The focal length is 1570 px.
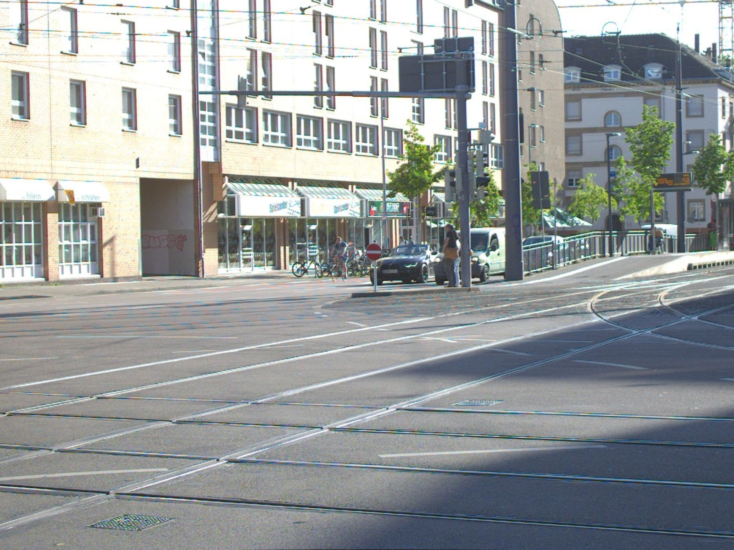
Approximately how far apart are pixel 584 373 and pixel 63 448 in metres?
6.42

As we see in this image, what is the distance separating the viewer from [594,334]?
2090 cm

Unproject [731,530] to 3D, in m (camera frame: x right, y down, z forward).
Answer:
(1.75, 1.22, 7.56)

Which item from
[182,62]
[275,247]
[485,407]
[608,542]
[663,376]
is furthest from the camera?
[275,247]

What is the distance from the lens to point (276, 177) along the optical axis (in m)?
75.6

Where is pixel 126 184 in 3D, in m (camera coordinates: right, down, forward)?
(-9.74, -3.63, 63.70)

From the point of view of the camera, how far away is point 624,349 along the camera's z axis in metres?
18.3

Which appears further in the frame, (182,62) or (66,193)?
(182,62)

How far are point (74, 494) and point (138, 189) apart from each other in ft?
186

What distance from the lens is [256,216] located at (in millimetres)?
76199

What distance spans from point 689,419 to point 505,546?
16.4 ft

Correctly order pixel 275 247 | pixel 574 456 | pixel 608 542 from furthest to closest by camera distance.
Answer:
pixel 275 247 > pixel 574 456 > pixel 608 542

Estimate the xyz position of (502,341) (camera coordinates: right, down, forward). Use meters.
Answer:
(1.69, 0.83, 19.63)

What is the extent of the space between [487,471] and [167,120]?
191 ft

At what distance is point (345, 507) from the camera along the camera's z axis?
8365 mm

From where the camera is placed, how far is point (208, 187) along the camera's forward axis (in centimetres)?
7045

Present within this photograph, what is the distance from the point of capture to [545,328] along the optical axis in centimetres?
2216

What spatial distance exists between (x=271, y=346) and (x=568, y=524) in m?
11.7

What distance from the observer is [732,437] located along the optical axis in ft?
36.0

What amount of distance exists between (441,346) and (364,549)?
11899 mm

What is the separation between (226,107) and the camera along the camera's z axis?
237 ft

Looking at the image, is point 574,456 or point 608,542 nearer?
point 608,542

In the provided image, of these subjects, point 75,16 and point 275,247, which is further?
point 275,247
